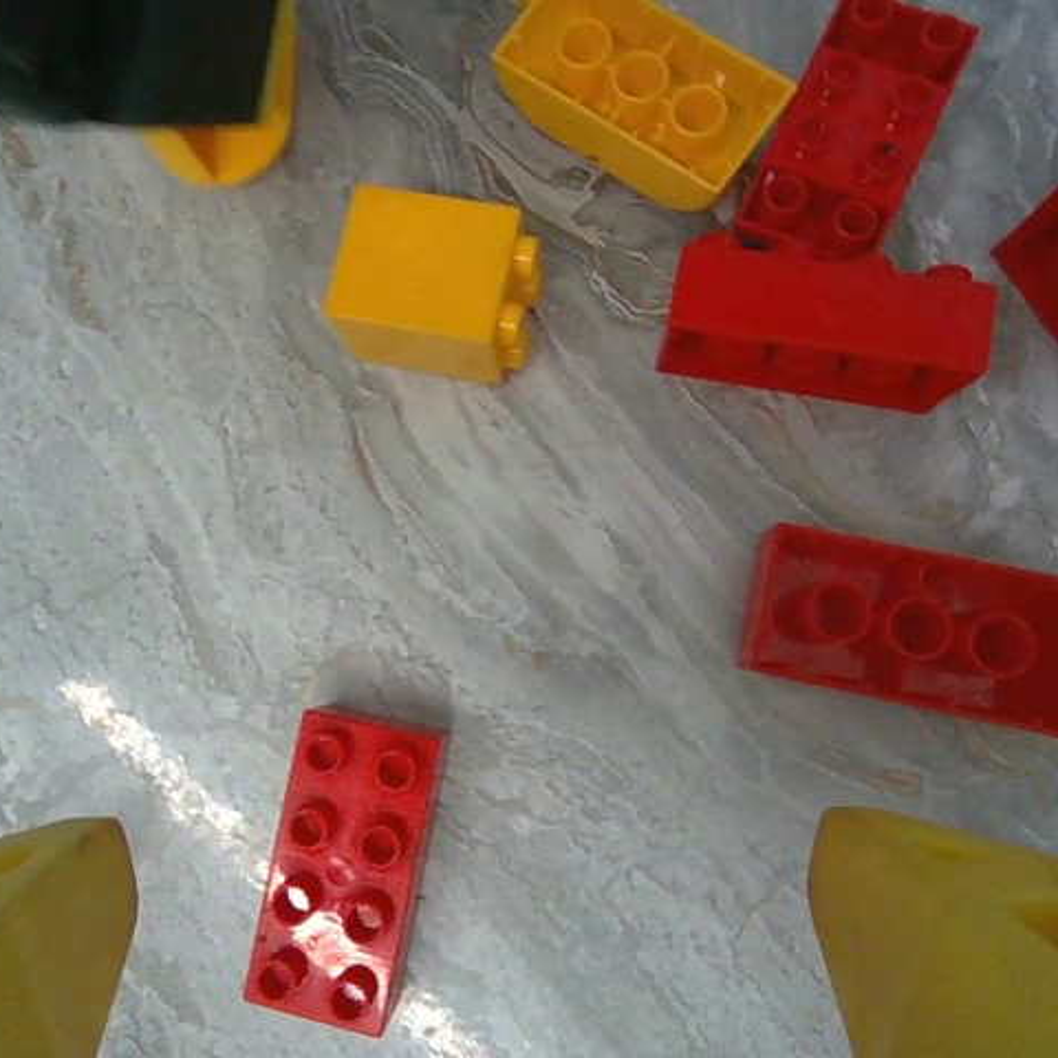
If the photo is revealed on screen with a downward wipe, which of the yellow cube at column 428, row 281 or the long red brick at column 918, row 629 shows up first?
the yellow cube
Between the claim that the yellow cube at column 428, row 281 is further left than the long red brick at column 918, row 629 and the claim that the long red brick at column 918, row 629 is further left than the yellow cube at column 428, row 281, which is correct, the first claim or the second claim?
the first claim
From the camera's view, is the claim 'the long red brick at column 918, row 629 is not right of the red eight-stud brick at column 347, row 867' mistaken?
yes
